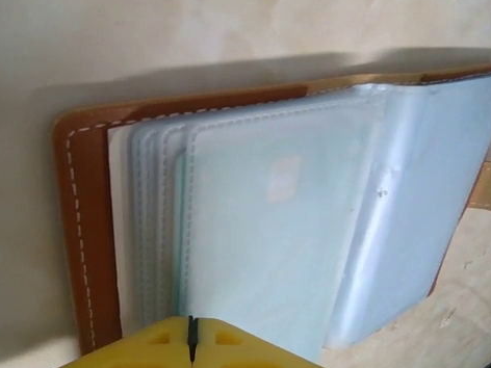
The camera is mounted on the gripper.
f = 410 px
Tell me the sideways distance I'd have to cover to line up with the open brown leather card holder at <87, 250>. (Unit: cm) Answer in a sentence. Measured sideways from the fingers, the position of the open brown leather card holder at <87, 250> is 2.1 cm to the left.
